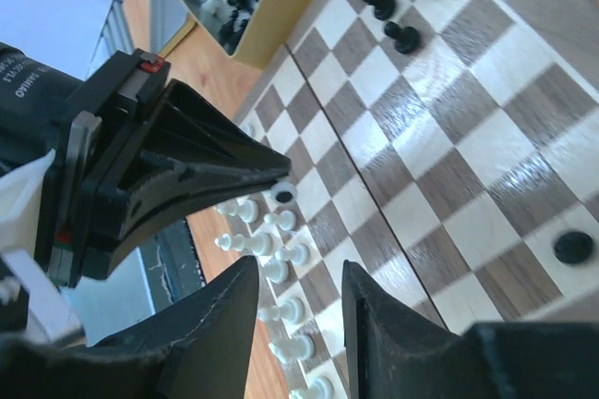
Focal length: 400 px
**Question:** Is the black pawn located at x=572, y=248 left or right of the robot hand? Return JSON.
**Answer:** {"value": "right"}

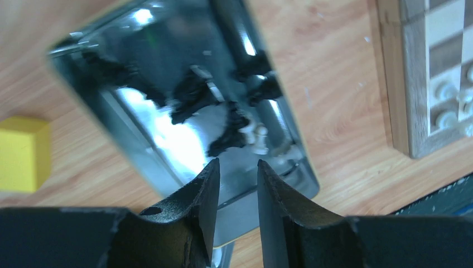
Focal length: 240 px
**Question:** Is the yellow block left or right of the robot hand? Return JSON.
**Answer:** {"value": "left"}

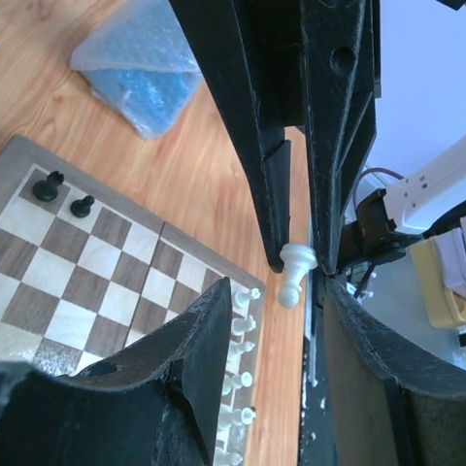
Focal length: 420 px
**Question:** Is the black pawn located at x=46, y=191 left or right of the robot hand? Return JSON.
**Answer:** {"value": "left"}

